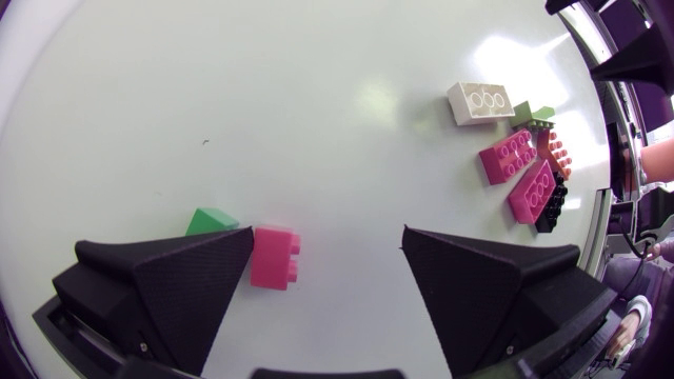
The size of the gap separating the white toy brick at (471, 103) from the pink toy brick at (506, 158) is 14 mm.
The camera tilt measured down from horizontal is 79 degrees.
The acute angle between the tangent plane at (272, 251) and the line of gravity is 89 degrees.
